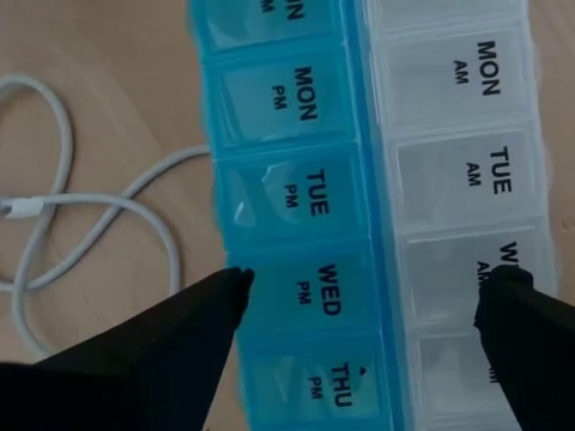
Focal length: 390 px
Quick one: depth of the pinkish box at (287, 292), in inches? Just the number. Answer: No pinkish box in this image.
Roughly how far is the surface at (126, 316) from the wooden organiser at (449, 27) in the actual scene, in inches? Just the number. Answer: Not in view.
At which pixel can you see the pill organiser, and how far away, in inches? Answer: (373, 180), 4.0 inches
